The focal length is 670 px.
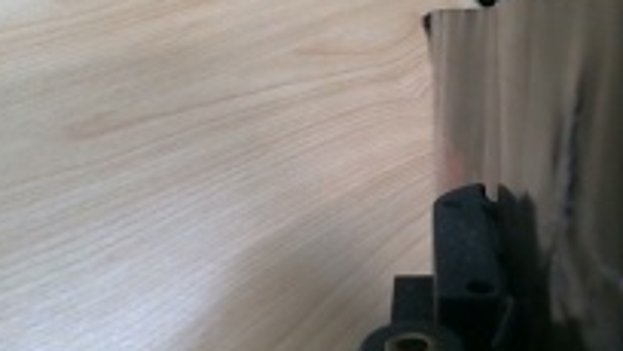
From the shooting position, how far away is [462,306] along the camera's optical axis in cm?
8.0

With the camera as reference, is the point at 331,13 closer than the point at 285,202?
No

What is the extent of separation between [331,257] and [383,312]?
3.1 cm

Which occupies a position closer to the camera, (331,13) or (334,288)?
(334,288)

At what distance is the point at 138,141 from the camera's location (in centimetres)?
26.4

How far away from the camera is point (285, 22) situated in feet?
1.098

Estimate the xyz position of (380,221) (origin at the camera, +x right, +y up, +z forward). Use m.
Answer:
(0.031, -0.021, 0.295)

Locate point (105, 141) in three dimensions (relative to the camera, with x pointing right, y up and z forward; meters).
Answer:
(-0.073, 0.012, 0.258)

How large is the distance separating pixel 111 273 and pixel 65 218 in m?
0.024

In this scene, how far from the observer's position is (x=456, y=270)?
0.086 meters

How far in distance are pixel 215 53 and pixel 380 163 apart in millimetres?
88

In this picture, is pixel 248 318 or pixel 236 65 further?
pixel 236 65

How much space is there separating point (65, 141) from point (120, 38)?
0.056 m

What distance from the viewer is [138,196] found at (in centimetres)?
25.2

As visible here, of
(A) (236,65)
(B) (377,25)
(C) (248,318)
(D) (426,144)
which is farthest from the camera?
(B) (377,25)

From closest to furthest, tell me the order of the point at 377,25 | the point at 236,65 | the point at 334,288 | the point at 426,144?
the point at 334,288 → the point at 236,65 → the point at 426,144 → the point at 377,25

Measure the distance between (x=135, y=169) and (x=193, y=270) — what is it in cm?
4.3

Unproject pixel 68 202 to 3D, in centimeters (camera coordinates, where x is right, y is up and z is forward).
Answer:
(-7.9, -1.0, 23.9)

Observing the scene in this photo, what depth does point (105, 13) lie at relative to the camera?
289mm

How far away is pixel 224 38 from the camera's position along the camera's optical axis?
0.311 meters

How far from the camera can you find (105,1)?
0.293 metres

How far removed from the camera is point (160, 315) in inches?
9.10

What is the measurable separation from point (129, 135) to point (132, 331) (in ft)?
0.249
